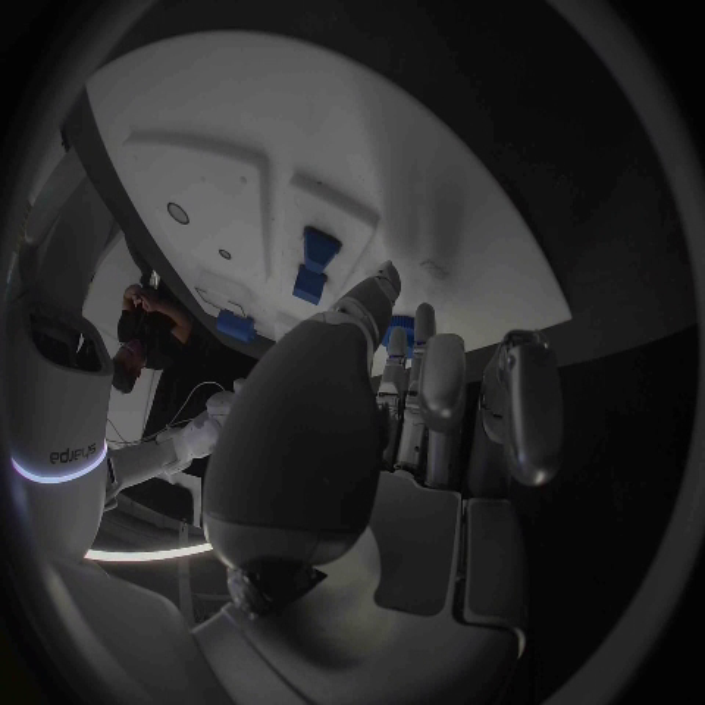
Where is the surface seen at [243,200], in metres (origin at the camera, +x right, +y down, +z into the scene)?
(-0.063, -0.068, 0.089)

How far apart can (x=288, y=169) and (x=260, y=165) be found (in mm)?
14

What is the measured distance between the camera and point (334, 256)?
0.354 ft

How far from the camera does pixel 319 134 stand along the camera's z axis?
6.2 cm

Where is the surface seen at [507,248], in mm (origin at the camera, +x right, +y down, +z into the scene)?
(79, -43, 80)

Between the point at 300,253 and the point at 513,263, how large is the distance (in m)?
0.13

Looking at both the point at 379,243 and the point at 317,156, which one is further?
the point at 379,243

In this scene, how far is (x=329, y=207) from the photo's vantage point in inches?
3.41

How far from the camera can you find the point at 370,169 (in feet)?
0.24

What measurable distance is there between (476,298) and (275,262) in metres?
0.15

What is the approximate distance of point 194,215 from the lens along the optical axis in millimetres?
101

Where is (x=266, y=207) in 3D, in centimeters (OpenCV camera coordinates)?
(-5.2, -6.9, 9.9)

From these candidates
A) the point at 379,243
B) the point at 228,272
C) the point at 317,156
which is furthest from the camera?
the point at 228,272

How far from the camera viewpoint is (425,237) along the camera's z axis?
0.10 meters

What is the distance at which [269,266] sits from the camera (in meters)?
0.15

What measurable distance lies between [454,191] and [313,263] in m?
0.07

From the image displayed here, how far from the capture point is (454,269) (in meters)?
0.11

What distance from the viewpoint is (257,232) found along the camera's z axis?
11.0cm

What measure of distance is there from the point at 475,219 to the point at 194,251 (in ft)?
0.71

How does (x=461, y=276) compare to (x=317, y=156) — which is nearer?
(x=317, y=156)

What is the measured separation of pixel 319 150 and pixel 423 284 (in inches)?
3.61

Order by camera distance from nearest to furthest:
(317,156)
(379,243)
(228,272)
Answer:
(317,156), (379,243), (228,272)

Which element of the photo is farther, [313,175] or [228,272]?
[228,272]
